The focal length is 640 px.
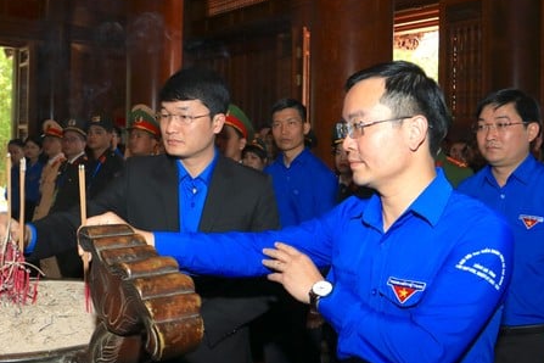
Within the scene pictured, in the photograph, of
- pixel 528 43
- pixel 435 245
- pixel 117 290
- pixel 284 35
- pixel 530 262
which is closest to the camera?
pixel 117 290

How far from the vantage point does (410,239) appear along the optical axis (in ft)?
4.30

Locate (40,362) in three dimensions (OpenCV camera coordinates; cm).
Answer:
(-48, 37, 130)

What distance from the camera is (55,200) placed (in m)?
4.25

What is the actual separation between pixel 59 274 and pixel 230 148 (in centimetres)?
135

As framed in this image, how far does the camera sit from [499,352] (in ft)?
7.06

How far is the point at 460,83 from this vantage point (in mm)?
7502

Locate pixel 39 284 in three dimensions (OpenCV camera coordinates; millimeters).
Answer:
(-755, 334, 2047)

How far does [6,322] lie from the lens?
1557 millimetres

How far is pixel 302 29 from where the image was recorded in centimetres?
755

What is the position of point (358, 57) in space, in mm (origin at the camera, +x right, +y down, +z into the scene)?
(386, -554, 2857)

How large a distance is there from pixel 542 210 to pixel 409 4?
6.14 m

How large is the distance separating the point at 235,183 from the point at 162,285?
1.06m

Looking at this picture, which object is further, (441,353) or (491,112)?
(491,112)

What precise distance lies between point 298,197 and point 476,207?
89.2 inches

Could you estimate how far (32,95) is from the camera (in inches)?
353

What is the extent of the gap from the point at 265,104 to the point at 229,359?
7.64 metres

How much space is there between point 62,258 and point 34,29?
19.7 feet

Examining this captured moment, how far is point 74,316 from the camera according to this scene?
5.51 ft

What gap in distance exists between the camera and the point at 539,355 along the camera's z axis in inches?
84.0

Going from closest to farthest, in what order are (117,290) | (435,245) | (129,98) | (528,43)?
(117,290)
(435,245)
(129,98)
(528,43)

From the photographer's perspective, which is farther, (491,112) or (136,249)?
(491,112)

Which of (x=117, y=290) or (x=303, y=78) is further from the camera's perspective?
(x=303, y=78)
